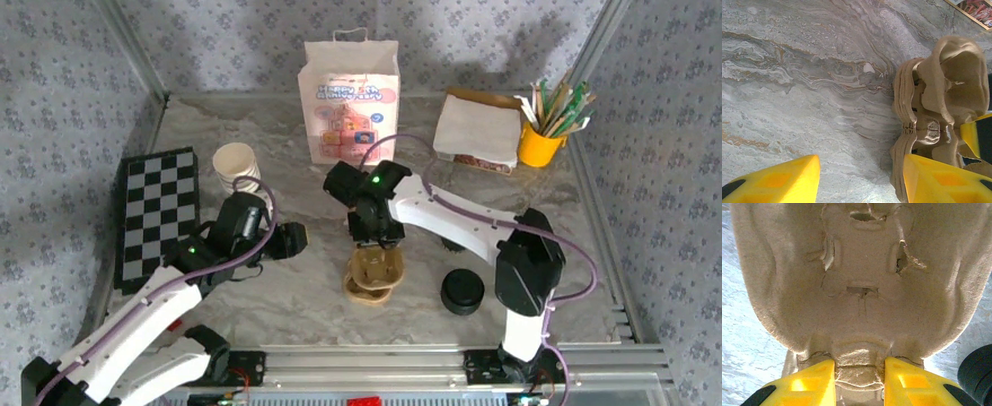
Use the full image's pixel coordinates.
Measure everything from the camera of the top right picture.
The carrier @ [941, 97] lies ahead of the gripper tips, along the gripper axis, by nine centimetres.
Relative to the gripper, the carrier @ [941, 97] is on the right.
